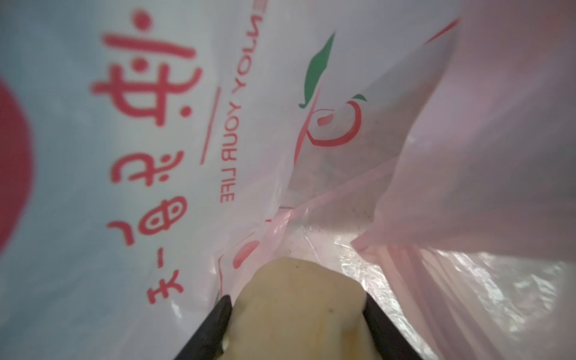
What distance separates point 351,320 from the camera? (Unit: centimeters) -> Somewhere near 7.3 centimeters.
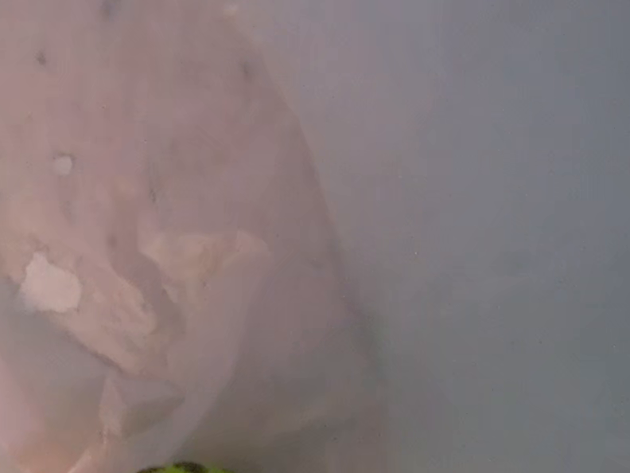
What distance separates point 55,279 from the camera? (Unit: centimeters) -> Somewhere near 9.8 centimeters.
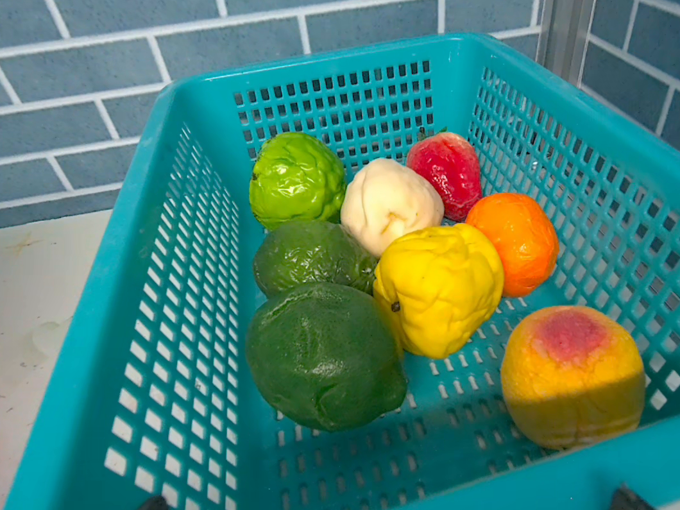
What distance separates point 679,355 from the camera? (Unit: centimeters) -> Somewhere near 17.0 centimeters.
